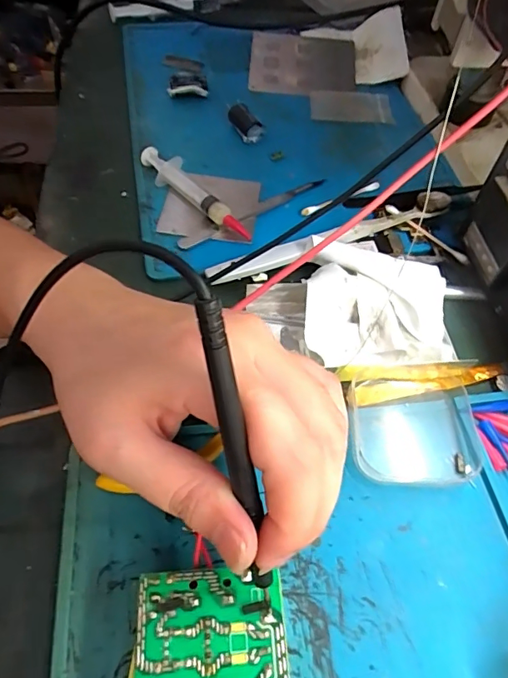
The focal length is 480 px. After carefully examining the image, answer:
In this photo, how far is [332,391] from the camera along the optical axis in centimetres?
19.7

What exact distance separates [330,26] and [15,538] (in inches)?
20.24

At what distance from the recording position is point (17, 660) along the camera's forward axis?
196mm

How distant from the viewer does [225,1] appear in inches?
20.75

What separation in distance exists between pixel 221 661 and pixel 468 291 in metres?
0.253

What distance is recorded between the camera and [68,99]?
17.36 inches

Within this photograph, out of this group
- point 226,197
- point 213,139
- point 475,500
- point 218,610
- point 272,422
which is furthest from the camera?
point 213,139

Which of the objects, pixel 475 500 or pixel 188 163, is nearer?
pixel 475 500

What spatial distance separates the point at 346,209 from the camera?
359 mm

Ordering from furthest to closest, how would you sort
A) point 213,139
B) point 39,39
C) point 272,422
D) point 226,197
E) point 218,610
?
point 39,39
point 213,139
point 226,197
point 218,610
point 272,422

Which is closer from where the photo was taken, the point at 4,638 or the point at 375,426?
the point at 4,638

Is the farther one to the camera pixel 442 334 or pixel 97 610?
pixel 442 334

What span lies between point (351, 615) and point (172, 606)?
7.9 cm

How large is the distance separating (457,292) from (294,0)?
0.457m

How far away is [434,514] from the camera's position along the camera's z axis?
23.6cm

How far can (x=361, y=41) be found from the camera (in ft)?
1.532

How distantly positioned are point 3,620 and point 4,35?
3.270ft

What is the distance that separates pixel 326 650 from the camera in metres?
0.203

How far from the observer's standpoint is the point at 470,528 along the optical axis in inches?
9.16

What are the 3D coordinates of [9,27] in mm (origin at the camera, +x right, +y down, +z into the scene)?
(-454, -578, 898)

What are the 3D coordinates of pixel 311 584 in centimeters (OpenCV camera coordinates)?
(2.6, 11.0, 21.7)

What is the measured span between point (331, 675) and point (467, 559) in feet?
0.267

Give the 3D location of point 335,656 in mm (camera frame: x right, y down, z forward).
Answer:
(34, 133, 202)
